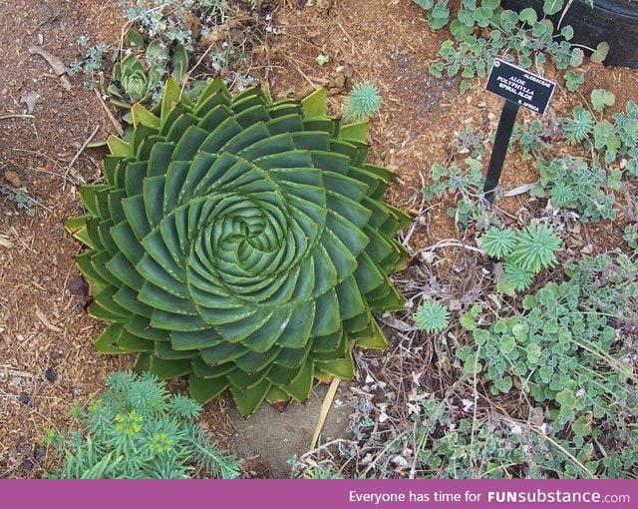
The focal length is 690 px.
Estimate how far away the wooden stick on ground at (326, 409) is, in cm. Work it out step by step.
Edge pixels: (336, 377), (310, 450)
True size ≈ 29.8 cm
Size in the image = sqrt((336 - 310)^2 + (450 - 377)^2) = 77 px
Distance = focal length * true size / size in the image = 690 * 29.8 / 77 = 267.0 cm
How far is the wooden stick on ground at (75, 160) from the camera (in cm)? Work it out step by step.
Edge pixels: (98, 125), (62, 188)
True size ≈ 28.4 cm
Size in the image = sqrt((98 - 62)^2 + (188 - 125)^2) = 73 px
Distance = focal length * true size / size in the image = 690 * 28.4 / 73 = 268.4 cm
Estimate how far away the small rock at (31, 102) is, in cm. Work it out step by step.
Edge pixels: (30, 91), (29, 113)
True size ≈ 8.5 cm
Size in the image = sqrt((30 - 29)^2 + (113 - 91)^2) = 22 px
Distance = focal length * true size / size in the image = 690 * 8.5 / 22 = 266.6 cm
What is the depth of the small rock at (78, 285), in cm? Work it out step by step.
Edge pixels: (80, 275), (80, 296)
True size ≈ 7.7 cm
Size in the image = 296 - 275 = 21 px
Distance = focal length * true size / size in the image = 690 * 7.7 / 21 = 253.0 cm
